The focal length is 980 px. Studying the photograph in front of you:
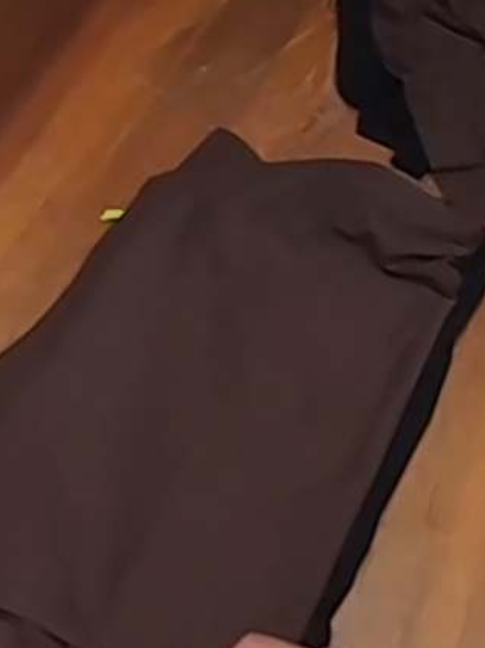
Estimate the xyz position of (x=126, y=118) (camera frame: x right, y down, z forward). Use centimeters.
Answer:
(-12.6, -22.5, 106.3)

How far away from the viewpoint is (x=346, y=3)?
3.755ft

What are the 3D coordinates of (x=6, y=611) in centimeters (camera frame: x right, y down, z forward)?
(-17.0, 20.7, 74.6)

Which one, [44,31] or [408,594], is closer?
[408,594]

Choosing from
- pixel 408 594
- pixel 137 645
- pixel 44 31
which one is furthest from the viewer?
pixel 44 31

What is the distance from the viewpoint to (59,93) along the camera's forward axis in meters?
1.081

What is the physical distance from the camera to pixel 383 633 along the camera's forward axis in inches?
30.08

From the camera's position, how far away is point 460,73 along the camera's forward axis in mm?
1017

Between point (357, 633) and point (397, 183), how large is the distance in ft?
1.345

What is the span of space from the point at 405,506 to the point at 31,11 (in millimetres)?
739

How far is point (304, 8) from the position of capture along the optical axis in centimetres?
119.2

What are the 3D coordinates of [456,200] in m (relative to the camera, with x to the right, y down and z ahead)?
(0.222, -0.128, 0.995)

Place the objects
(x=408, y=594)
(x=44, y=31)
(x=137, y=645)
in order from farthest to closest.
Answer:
(x=44, y=31) > (x=408, y=594) > (x=137, y=645)

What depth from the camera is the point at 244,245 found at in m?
0.923

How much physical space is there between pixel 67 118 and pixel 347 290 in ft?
1.247

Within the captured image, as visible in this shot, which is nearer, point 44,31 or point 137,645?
point 137,645

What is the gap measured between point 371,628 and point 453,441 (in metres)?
0.184

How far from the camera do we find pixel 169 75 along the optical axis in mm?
1100

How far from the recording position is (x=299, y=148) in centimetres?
106.2

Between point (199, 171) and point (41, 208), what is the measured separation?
16.6 cm

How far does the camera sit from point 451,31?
1053 mm

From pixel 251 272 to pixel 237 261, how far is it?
0.057ft
